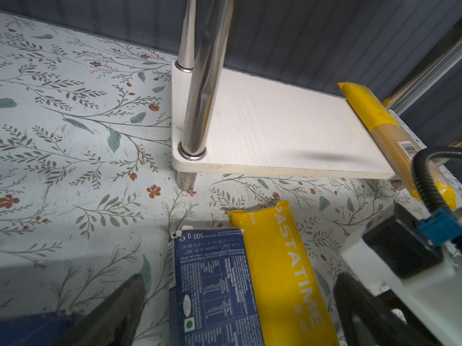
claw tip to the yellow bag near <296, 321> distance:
5 inches
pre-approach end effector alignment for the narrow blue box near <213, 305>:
1 inch to the left, 3 inches down
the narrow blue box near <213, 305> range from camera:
6 inches
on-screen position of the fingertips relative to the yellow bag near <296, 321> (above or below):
above
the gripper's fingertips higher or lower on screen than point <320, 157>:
lower
